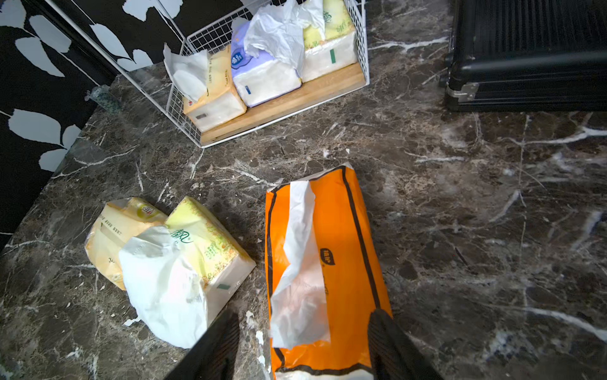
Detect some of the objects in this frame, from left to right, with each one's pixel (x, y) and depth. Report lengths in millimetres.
- yellow tissue pack: [119, 220], 292 mm
- yellow tissue pack: [221, 103], 334 mm
- yellow tissue pack: [222, 264], 223 mm
- yellow tissue pack: [335, 52], 320 mm

